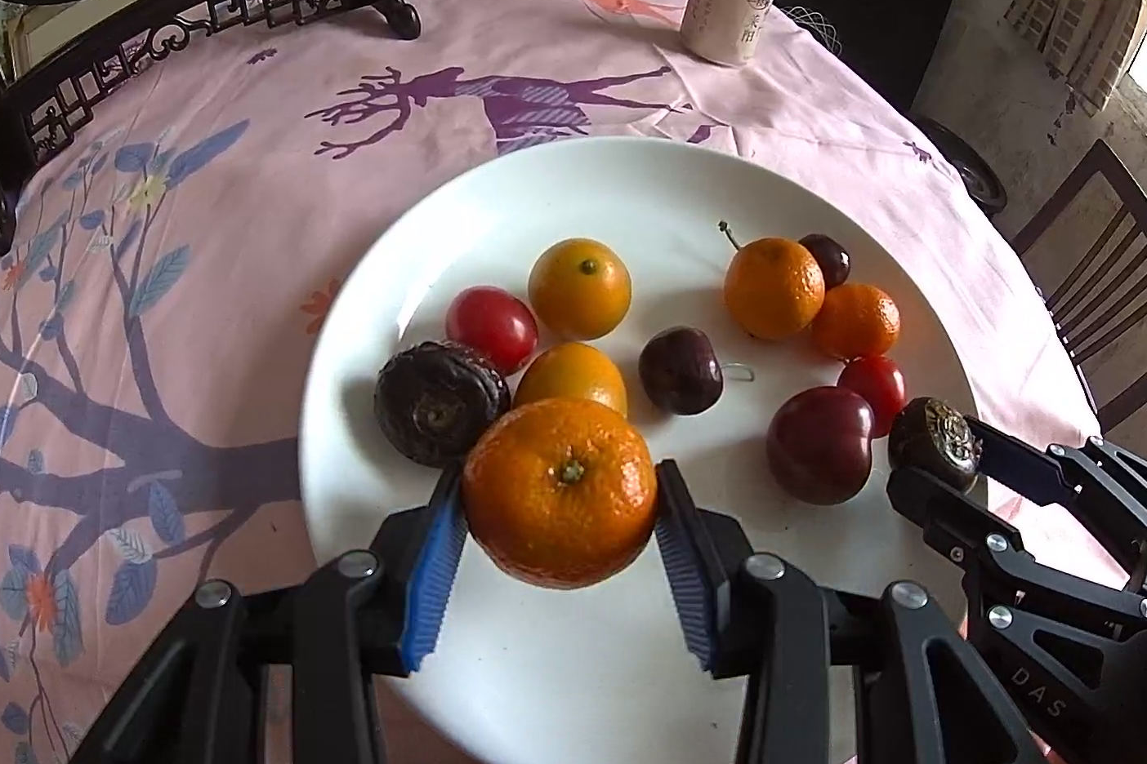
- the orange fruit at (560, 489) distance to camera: 9.8 centimetres
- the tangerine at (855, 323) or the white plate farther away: the tangerine
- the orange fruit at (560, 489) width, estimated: 4.2 centimetres
